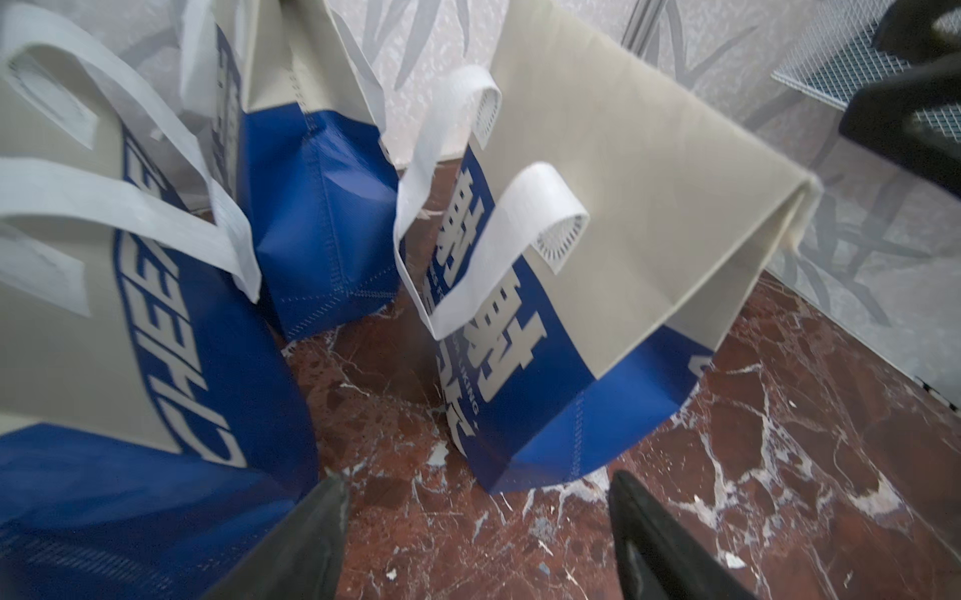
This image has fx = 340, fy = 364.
Sideways, where's the takeout bag near (623,207) compared to the fingertips? 0.047 metres to the right
Using the camera on my hand, how far up or down is the takeout bag near (623,207) from where I point? 0.063 metres up
Measured only along the gripper's pointing direction, how far away from the fingertips is the takeout bag near (623,207)? 0.048 metres
